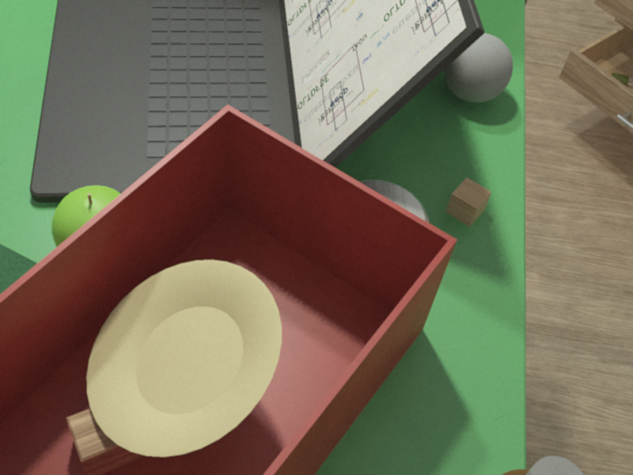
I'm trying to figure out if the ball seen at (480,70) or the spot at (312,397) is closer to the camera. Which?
spot at (312,397)

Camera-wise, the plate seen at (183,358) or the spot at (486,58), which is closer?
plate seen at (183,358)

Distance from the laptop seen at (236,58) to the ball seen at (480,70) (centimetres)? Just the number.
23.8

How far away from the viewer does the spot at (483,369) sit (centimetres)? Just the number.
62.3

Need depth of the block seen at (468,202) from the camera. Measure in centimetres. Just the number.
69.1

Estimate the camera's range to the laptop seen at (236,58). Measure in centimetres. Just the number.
79.6

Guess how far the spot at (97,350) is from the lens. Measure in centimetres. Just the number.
55.4

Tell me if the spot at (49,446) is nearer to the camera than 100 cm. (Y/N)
Y

